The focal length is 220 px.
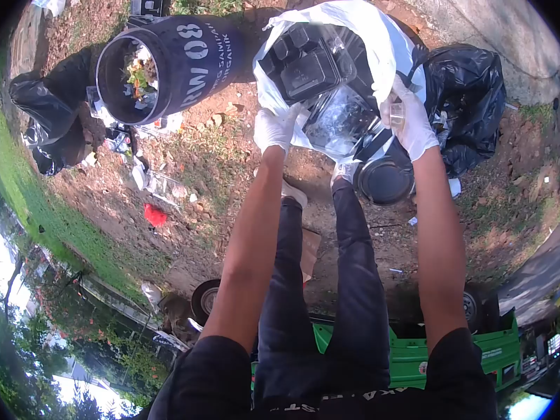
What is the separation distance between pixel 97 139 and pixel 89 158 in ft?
1.135

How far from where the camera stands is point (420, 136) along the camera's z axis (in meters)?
0.277

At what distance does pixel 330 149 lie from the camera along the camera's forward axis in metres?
0.628

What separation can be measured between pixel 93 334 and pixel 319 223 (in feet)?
28.755

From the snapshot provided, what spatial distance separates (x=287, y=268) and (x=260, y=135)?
411mm

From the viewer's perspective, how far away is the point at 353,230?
66.6 centimetres

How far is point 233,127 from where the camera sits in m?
0.929

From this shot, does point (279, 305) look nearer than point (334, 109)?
No

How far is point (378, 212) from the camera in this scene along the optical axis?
1.095 m

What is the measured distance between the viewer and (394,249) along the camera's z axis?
127.0 cm

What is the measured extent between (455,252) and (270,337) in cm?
46.2

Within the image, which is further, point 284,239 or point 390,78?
point 284,239

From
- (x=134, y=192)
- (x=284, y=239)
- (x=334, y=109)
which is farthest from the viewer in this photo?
(x=134, y=192)

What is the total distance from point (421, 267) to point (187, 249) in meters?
1.902

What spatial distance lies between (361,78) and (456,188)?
2.831 feet

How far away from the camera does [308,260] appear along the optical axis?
109.6 centimetres

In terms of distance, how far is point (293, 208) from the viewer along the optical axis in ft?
3.045

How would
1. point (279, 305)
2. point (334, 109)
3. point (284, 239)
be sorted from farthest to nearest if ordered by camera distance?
1. point (284, 239)
2. point (279, 305)
3. point (334, 109)

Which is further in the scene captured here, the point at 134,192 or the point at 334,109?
the point at 134,192

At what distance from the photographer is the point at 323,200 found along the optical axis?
1121 millimetres

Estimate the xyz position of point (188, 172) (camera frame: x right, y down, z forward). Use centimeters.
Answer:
(-53.0, -22.0, 116.2)

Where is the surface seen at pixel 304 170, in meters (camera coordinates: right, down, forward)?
(0.116, -0.188, 1.019)

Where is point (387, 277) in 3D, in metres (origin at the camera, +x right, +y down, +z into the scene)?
(0.857, 0.532, 1.506)
